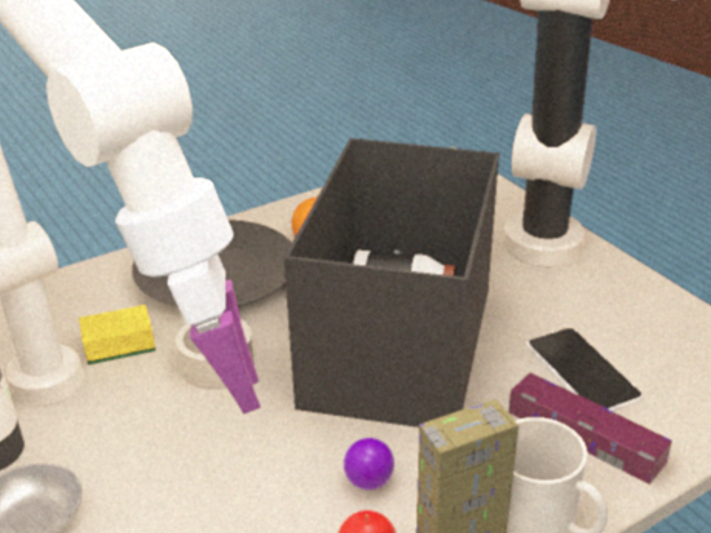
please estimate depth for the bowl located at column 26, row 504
about 101.9 cm
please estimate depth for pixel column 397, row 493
about 102.3 cm
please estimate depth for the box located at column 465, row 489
about 86.1 cm
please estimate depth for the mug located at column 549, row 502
about 90.3 cm
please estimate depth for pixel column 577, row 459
about 94.5 cm
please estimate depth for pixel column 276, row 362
about 121.6 cm
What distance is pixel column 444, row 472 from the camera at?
about 83.5 cm
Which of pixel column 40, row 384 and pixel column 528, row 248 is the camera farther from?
pixel column 528, row 248
